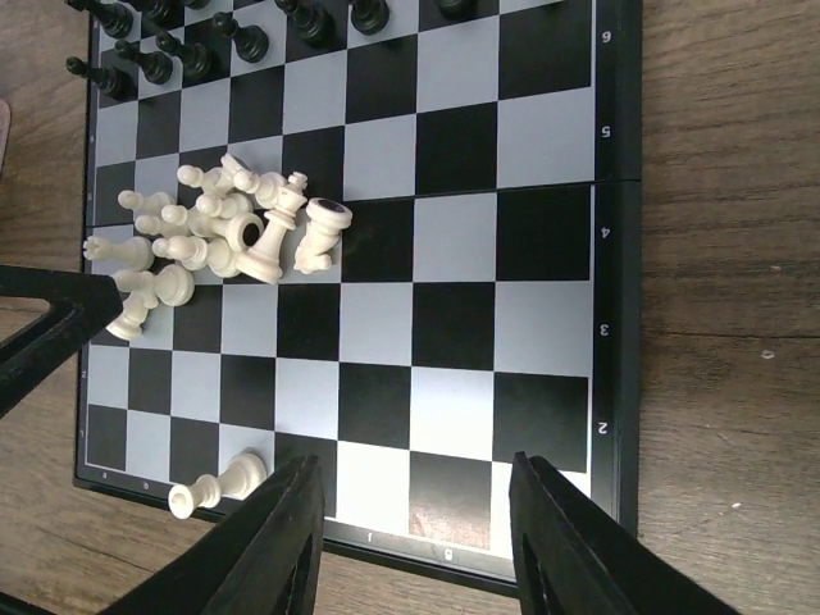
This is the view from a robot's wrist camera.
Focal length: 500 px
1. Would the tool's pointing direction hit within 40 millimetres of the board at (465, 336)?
Yes
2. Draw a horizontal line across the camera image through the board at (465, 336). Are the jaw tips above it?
No
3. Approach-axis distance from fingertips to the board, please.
Around 88 millimetres
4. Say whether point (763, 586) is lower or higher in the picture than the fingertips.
Lower
